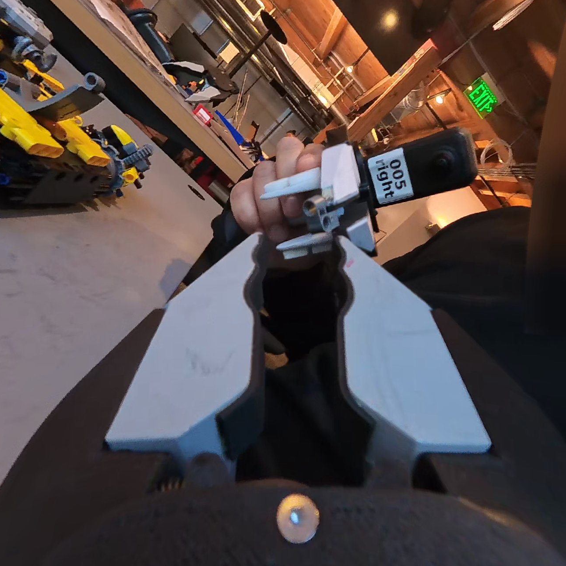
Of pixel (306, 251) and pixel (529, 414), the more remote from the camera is pixel (306, 251).
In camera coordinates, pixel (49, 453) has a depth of 65 millimetres.
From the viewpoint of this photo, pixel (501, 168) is 4281 millimetres away.
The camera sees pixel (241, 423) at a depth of 73 millimetres.
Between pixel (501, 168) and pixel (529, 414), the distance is 5233 millimetres.
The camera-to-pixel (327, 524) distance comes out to 50 millimetres.
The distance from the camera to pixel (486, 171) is 4406 millimetres.
